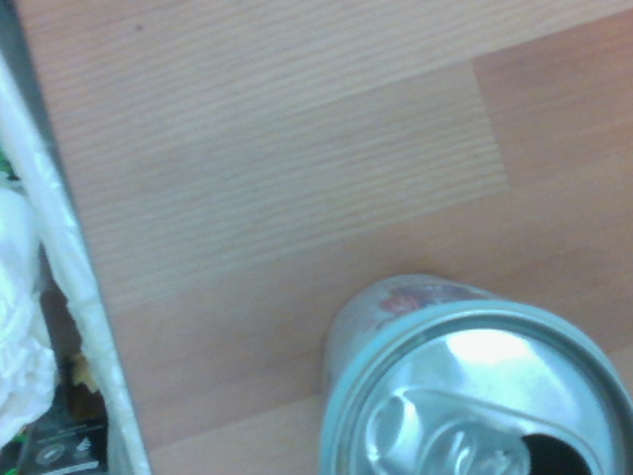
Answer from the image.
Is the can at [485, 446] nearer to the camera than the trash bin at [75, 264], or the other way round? the can
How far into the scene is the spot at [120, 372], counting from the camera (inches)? roughly 12.6 inches
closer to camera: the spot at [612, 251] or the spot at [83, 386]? the spot at [612, 251]
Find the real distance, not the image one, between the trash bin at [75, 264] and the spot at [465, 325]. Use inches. roughly 8.6 inches
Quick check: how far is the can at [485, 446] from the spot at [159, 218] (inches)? roughly 6.7 inches
